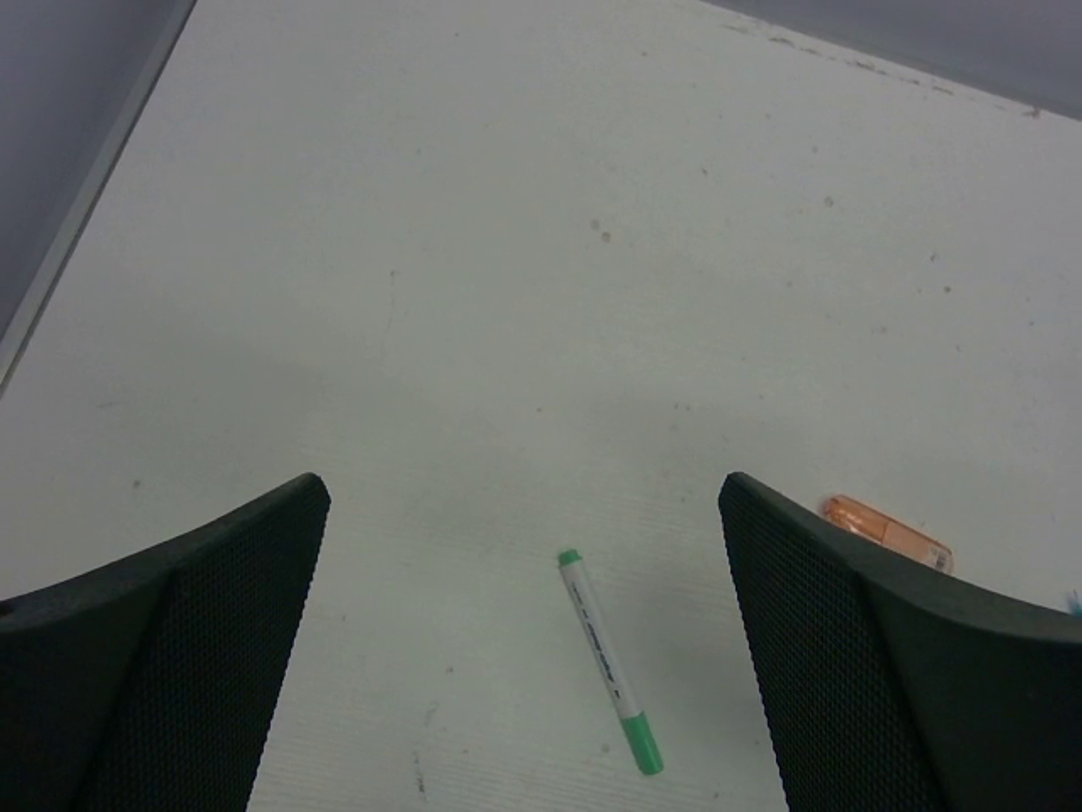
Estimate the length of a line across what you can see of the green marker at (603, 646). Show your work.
Physical size ≈ 12.3 cm
Edges: (566, 552), (654, 773)
Size in the image = sqrt((654 - 566)^2 + (773 - 552)^2) = 238 px
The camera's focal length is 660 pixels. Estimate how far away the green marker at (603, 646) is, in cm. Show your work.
Distance from the camera = focal length * physical size / size in the image = 660 * 12.3 / 238 = 34.1 cm
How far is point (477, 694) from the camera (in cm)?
34.4
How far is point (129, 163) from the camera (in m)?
0.397
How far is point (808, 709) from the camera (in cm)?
10.2
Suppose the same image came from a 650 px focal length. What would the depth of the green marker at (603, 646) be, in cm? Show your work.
Distance from the camera = focal length * physical size / size in the image = 650 * 12.3 / 238 = 33.6 cm
